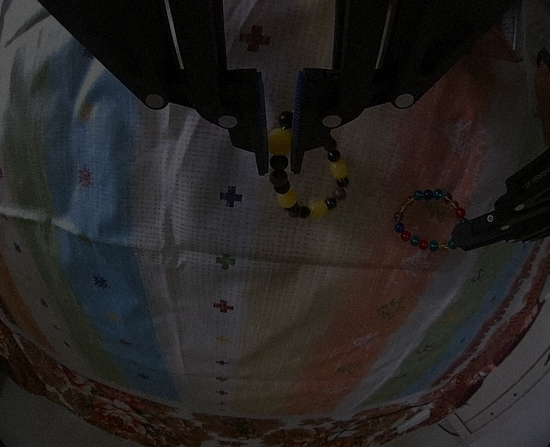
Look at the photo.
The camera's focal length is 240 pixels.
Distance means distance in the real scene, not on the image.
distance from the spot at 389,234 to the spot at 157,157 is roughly twenty-one centimetres
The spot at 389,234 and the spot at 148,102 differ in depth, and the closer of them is the spot at 148,102.
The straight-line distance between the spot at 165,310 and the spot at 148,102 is twenty-two centimetres.
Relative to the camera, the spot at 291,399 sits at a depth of thirty-four centimetres.
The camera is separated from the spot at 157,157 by sixteen centimetres.
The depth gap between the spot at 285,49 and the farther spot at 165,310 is ten centimetres.
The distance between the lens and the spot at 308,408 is thirty-seven centimetres.
